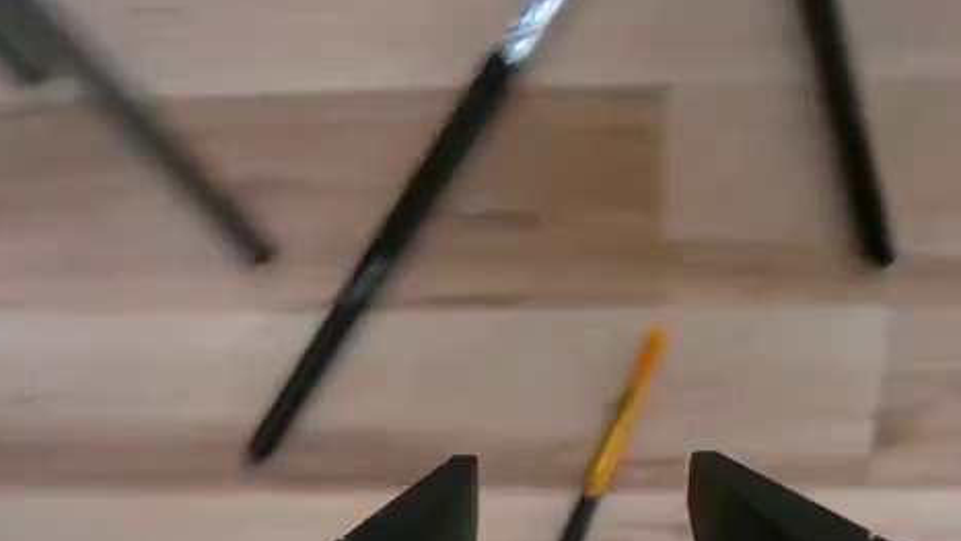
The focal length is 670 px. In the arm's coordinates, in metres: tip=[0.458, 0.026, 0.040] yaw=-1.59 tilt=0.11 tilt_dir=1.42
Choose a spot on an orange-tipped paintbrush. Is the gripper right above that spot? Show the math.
Orange-tipped paintbrush: at (620, 412)
Where the gripper would land: (601, 385)
Gap right in the picture ≈ 0.004 m
Gap up in the picture ≈ -0.007 m
Picture right, in the arm's axes = (cos(yaw), sin(yaw)) = (cos(-1.59), sin(-1.59)) = (-0.019, -1.000)
Picture up, in the arm's axes = (-sin(yaw), cos(yaw)) = (1.000, -0.019)
Move = gap right * picture right + gap up * picture up = 0.004 * (-0.019, -1.000) + (-0.007) * (1.000, -0.019) = (-0.007, -0.004) m
Target = tip + move = (0.458, 0.026) + (-0.007, -0.004) = (0.451, 0.022) m
Distance to move = sqrt((-0.007)^2 + (-0.004)^2) = 0.008 m
Lined up (within 0.02 m)? 0.008 < 0.02, so yes
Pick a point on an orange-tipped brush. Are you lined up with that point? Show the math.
Orange-tipped brush: at (593, 488)
Where the gripper would land: (601, 385)
Gap right in the picture ≈ -0.001 m
Gap up in the picture ≈ -0.025 m
Picture right, in the arm's axes = (cos(yaw), sin(yaw)) = (cos(-1.59), sin(-1.59)) = (-0.019, -1.000)
Picture up, in the arm's axes = (-sin(yaw), cos(yaw)) = (1.000, -0.019)
Move = gap right * picture right + gap up * picture up = -0.001 * (-0.019, -1.000) + (-0.025) * (1.000, -0.019) = (-0.025, 0.001) m
Target = tip + move = (0.458, 0.026) + (-0.025, 0.001) = (0.433, 0.027) m
Distance to move = sqrt((-0.025)^2 + 0.001^2) = 0.025 m
Lined up (within 0.02 m)? 0.025 >= 0.02, so no
